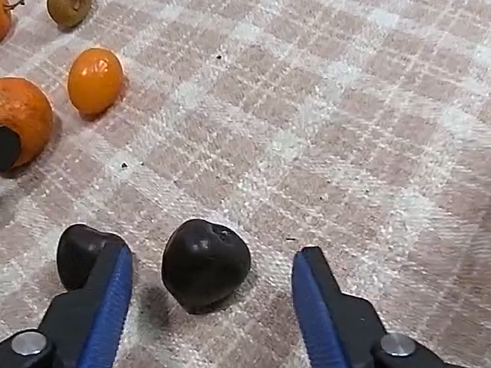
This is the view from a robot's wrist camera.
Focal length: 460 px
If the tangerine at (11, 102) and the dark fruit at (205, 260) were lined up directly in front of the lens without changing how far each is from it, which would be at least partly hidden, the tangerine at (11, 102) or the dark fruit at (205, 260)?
the tangerine
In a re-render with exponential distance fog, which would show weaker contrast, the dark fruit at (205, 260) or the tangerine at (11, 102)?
the tangerine
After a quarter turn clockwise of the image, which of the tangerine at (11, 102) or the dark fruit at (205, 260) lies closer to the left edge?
the dark fruit
